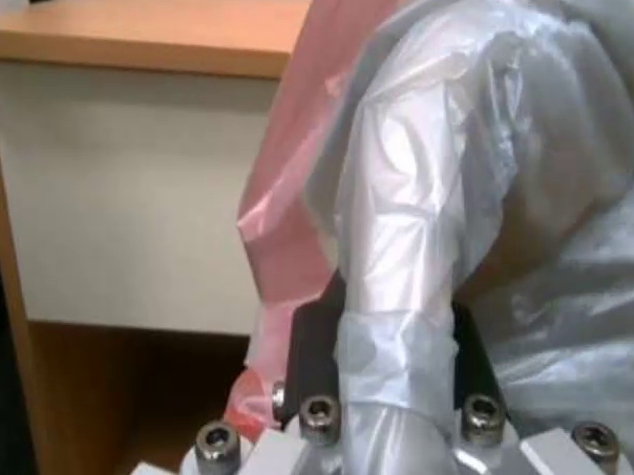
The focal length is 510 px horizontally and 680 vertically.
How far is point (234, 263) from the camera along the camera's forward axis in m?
0.356

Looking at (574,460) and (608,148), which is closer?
(574,460)

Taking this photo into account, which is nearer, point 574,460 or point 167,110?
point 574,460

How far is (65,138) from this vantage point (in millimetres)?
330

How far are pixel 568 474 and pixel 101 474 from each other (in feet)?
1.877

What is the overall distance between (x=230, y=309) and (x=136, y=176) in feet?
0.305

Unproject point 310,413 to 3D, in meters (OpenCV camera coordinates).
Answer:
(-0.001, 0.026, 0.099)

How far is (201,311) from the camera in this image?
370 mm

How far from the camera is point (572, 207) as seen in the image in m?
0.143

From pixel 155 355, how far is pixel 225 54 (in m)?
0.499

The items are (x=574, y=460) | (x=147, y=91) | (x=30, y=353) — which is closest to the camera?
(x=574, y=460)

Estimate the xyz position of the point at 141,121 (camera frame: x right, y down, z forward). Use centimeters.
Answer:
(-10.9, -5.4, 32.2)

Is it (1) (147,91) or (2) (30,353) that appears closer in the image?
(1) (147,91)

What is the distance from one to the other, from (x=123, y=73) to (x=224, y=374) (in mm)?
461

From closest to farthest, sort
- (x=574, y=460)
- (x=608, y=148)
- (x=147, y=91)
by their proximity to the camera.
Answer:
(x=574, y=460) → (x=608, y=148) → (x=147, y=91)

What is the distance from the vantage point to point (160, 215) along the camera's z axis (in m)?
0.345

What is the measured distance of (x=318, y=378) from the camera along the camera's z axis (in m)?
0.110

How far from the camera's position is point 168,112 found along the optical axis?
32.0 centimetres

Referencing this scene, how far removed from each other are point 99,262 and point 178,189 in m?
0.076

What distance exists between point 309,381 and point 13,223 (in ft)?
1.059

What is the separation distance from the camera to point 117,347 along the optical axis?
57.8 centimetres

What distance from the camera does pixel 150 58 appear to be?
0.960 feet

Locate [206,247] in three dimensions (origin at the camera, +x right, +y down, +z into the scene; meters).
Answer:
(-0.075, 0.006, 0.352)
